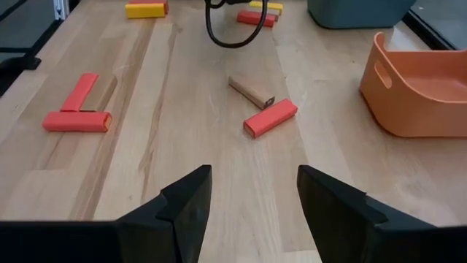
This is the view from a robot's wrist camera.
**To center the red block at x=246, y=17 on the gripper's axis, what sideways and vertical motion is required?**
right 13 millimeters / up 108 millimeters

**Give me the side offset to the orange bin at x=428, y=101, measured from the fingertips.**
right 191 millimeters

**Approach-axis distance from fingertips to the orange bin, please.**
approximately 144 millimeters

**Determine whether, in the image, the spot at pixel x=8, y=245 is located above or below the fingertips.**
below

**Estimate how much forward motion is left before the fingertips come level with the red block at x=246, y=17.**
approximately 434 millimeters

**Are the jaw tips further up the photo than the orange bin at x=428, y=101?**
no

